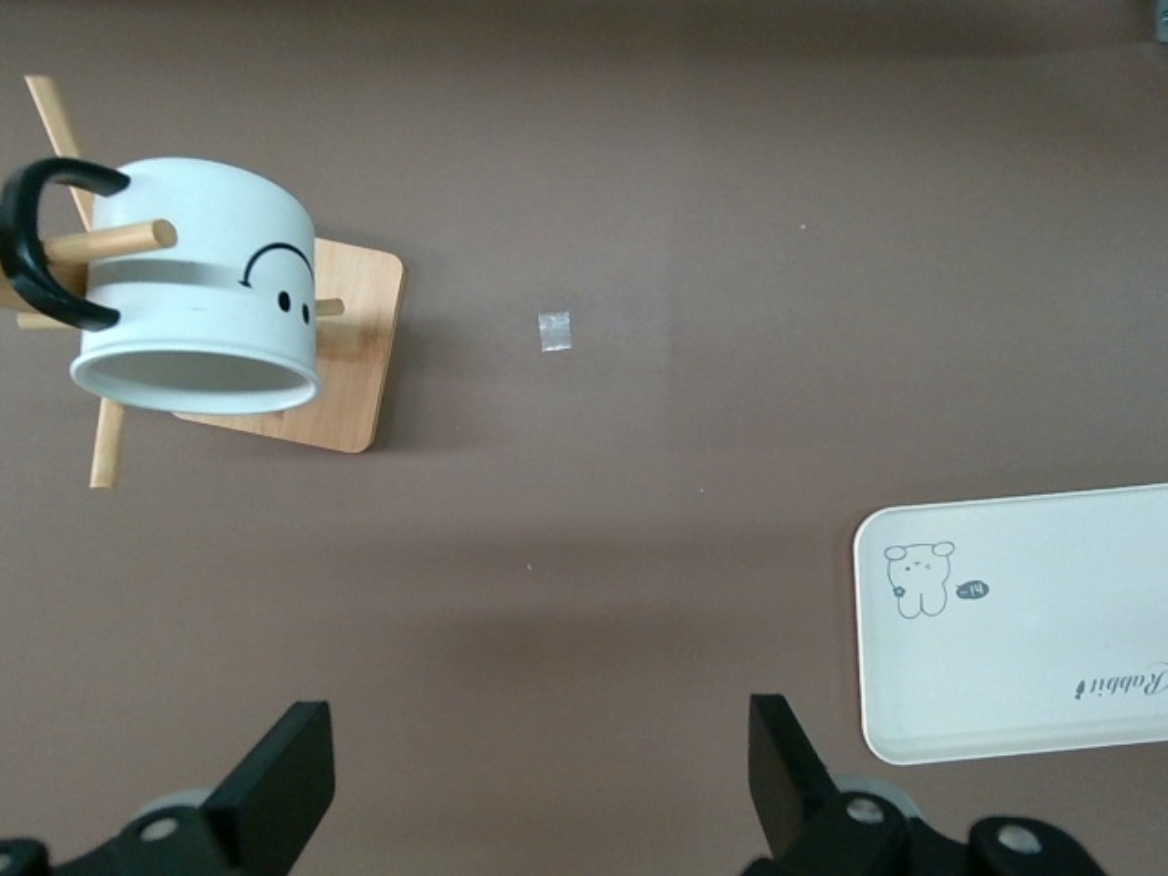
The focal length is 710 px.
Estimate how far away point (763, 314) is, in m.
0.568
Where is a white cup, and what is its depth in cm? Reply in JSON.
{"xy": [196, 327], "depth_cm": 26.8}
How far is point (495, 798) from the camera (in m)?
0.584
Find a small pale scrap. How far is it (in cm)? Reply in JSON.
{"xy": [553, 323], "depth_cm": 56.3}
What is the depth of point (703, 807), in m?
0.590
